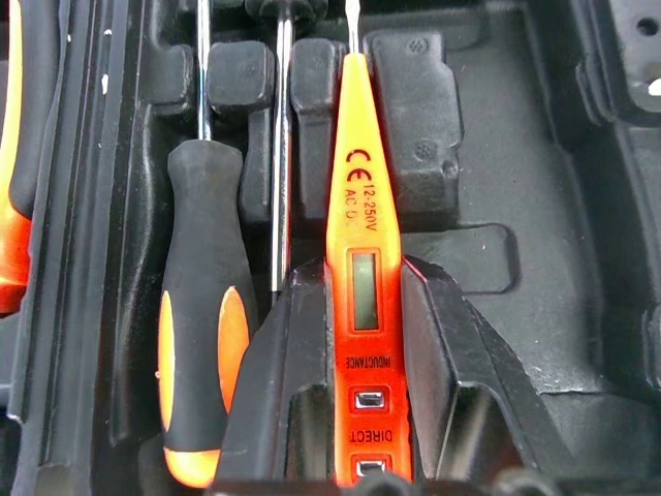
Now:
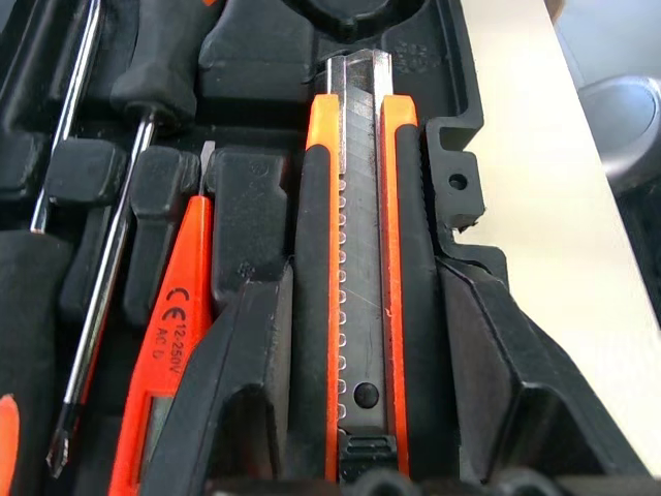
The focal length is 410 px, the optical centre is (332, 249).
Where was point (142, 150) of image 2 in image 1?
[286, 48]
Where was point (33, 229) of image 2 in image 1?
[205, 138]
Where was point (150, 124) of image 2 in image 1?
[288, 20]
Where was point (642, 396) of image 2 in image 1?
out of view
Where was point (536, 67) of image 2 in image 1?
out of view
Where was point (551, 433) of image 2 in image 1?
on the gripper
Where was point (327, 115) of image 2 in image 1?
out of view
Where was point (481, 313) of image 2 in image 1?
on the gripper
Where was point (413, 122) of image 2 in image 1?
out of view
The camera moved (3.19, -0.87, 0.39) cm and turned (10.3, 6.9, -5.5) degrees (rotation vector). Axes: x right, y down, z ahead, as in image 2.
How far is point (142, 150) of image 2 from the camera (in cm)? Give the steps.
Match in image 1: (286, 48)
Lens distortion: small
With the camera's turn undone = (286, 48) rotated by (-10.3, -6.9, 5.5) degrees = (255, 125)
Shift in x = 255 − 142 = 113 px
Pixels from centre = 255 − 332 = -77 px
Depth = (focal length × move right − pixels from centre × move ahead) ÷ shift = (410 × 3.19 − (-77) × 0.39) ÷ 113 = (1307.9 − (-30.03)) ÷ 113 = 1337.93 ÷ 113 = 11.8 cm
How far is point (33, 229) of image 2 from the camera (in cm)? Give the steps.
Match in image 1: (205, 138)
Lens distortion: small
With the camera's turn undone = (205, 138) rotated by (-10.3, -6.9, 5.5) degrees = (162, 197)
Shift in x = 162 − 33 = 129 px
Pixels from centre = 162 − 332 = -170 px
Depth = (focal length × move right − pixels from centre × move ahead) ÷ shift = (410 × 3.19 − (-170) × 0.39) ÷ 129 = (1307.9 − (-66.3)) ÷ 129 = 1374.2 ÷ 129 = 10.7 cm
